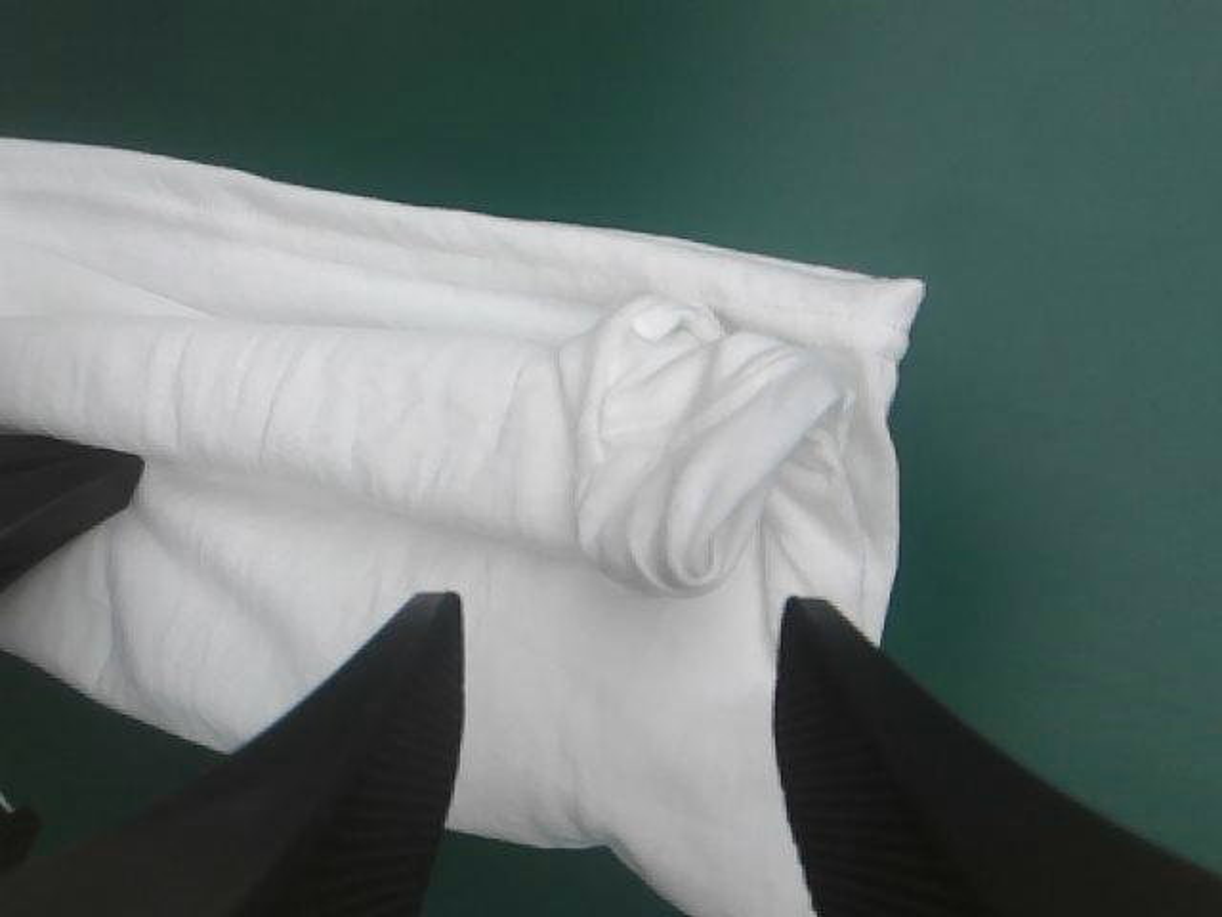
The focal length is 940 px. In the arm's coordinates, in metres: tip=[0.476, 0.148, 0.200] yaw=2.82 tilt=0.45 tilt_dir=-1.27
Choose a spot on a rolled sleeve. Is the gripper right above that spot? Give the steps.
Rolled sleeve: pixel (699, 469)
Spot straight below the gripper: (689, 593)
Gap right in the picture: about 0.001 m
Gap up in the picture: about 0.022 m
Picture right, in the arm's axes = (cos(yaw), sin(yaw)) = (cos(2.82), sin(2.82)) = (-0.949, 0.316)
Picture up, in the arm's axes = (-sin(yaw), cos(yaw)) = (-0.316, -0.949)
Move = gap right * picture right + gap up * picture up = 0.001 * (-0.949, 0.316) + 0.022 * (-0.316, -0.949) = (-0.008, -0.021) m
Goal = tip + move = (0.476, 0.148) + (-0.008, -0.021) = (0.468, 0.127) m
Length of the move = sqrt((-0.008)^2 + (-0.021)^2) = 0.022 m
Lined up (within 0.02 m)? 0.022 >= 0.02, so no
